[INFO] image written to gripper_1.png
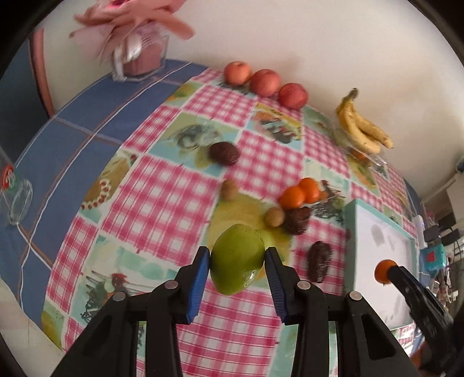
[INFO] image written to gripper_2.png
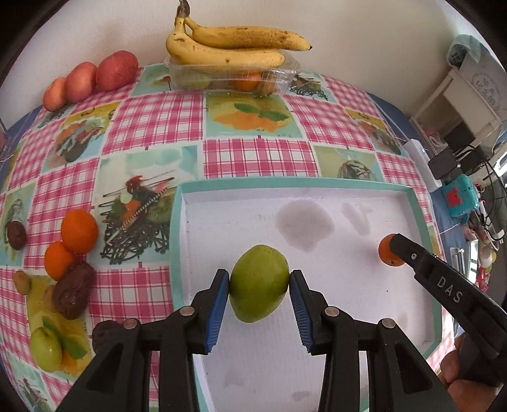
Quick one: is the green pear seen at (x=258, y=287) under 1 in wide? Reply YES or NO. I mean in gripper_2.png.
NO
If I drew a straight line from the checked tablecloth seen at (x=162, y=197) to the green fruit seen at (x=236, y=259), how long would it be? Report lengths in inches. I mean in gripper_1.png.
5.8 in
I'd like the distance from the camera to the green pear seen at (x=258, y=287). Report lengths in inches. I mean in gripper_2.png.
4.2 in
